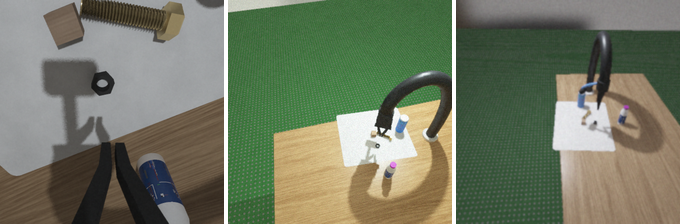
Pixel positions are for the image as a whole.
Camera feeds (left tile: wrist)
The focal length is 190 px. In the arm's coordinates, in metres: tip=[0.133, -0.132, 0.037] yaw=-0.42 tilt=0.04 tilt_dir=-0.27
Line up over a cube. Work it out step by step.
Cube: at (65, 24)
Where the gripper would land: (103, 80)
Error right in the picture ≈ -0.040 m
Error up in the picture ≈ 0.072 m
Picture right, in the arm's axes = (cos(yaw), sin(yaw)) = (cos(-0.42), sin(-0.42)) = (0.913, -0.408)
Picture up, in the arm's axes = (-sin(yaw), cos(yaw)) = (0.408, 0.913)
Move = error right × picture right + error up × picture up = -0.040 × (0.913, -0.408) + 0.072 × (0.408, 0.913) = (-0.007, 0.082) m
Goal = tip + move = (0.133, -0.132) + (-0.007, 0.082) = (0.126, -0.050) m
Distance to move = √((-0.007)² + 0.082²) = 0.082 m
Lined up to begin with (within 0.02 m)? 0.082 ≥ 0.02, so no
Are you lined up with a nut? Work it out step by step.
Nut: at (105, 88)
Where the gripper would land: (103, 80)
Error right in the picture ≈ 0.002 m
Error up in the picture ≈ -0.008 m
Picture right, in the arm's axes = (cos(yaw), sin(yaw)) = (cos(-0.42), sin(-0.42)) = (0.913, -0.408)
Picture up, in the arm's axes = (-sin(yaw), cos(yaw)) = (0.408, 0.913)
Move = error right × picture right + error up × picture up = 0.002 × (0.913, -0.408) + (-0.008) × (0.408, 0.913) = (-0.001, -0.008) m
Goal = tip + move = (0.133, -0.132) + (-0.001, -0.008) = (0.132, -0.140) m
Distance to move = √((-0.001)² + (-0.008)²) = 0.008 m
Lined up (within 0.02 m)? 0.008 < 0.02, so yes
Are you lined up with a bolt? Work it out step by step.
Bolt: at (138, 16)
Where the gripper would land: (103, 80)
Error right in the picture ≈ 0.033 m
Error up in the picture ≈ 0.079 m
Picture right, in the arm's axes = (cos(yaw), sin(yaw)) = (cos(-0.42), sin(-0.42)) = (0.913, -0.408)
Picture up, in the arm's axes = (-sin(yaw), cos(yaw)) = (0.408, 0.913)
Move = error right × picture right + error up × picture up = 0.033 × (0.913, -0.408) + 0.079 × (0.408, 0.913) = (0.062, 0.059) m
Goal = tip + move = (0.133, -0.132) + (0.062, 0.059) = (0.195, -0.073) m
Distance to move = √(0.062² + 0.059²) = 0.086 m
Lined up (within 0.02 m)? 0.086 ≥ 0.02, so no
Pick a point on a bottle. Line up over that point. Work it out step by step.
Bottle: at (162, 188)
Where the gripper would land: (103, 80)
Error right in the picture ≈ 0.081 m
Error up in the picture ≈ -0.130 m
Picture right, in the arm's axes = (cos(yaw), sin(yaw)) = (cos(-0.42), sin(-0.42)) = (0.913, -0.408)
Picture up, in the arm's axes = (-sin(yaw), cos(yaw)) = (0.408, 0.913)
Move = error right × picture right + error up × picture up = 0.081 × (0.913, -0.408) + (-0.130) × (0.408, 0.913) = (0.021, -0.152) m
Goal = tip + move = (0.133, -0.132) + (0.021, -0.152) = (0.154, -0.284) m
Distance to move = √(0.021² + (-0.152)²) = 0.153 m
Lined up to begin with (within 0.02 m)? 0.153 ≥ 0.02, so no
